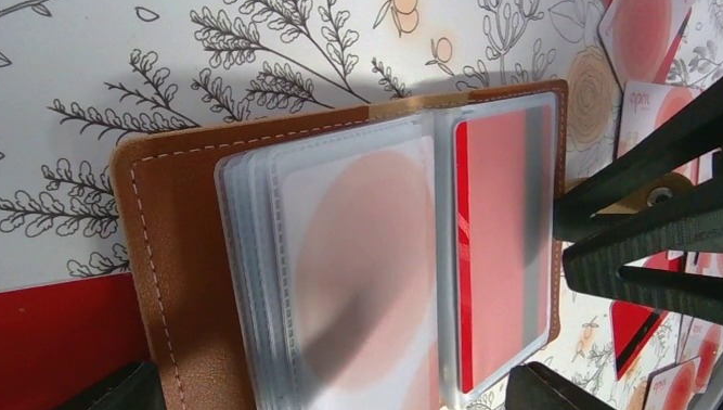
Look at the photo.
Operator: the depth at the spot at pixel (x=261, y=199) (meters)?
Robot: 0.081 meters.
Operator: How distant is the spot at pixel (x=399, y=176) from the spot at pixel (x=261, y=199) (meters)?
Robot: 0.039 meters.
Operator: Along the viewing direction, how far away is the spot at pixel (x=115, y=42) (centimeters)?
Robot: 8.4 centimeters.
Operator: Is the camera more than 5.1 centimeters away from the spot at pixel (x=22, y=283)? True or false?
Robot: True.
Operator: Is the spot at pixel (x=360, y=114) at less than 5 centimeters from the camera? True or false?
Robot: False.
